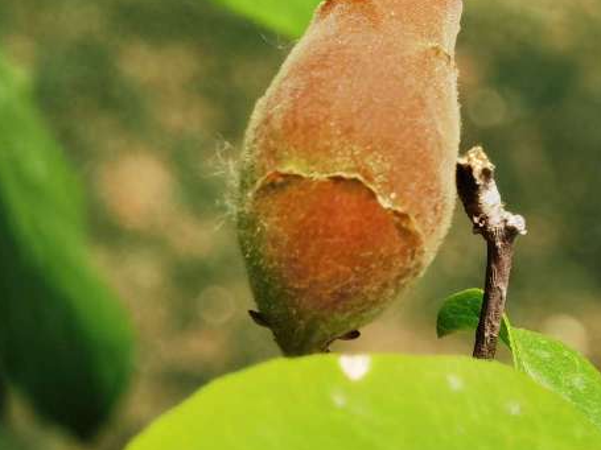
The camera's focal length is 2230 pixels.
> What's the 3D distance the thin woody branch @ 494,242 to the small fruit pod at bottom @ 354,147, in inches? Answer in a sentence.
The vector from the thin woody branch @ 494,242 to the small fruit pod at bottom @ 354,147 has a length of 0.8 in.
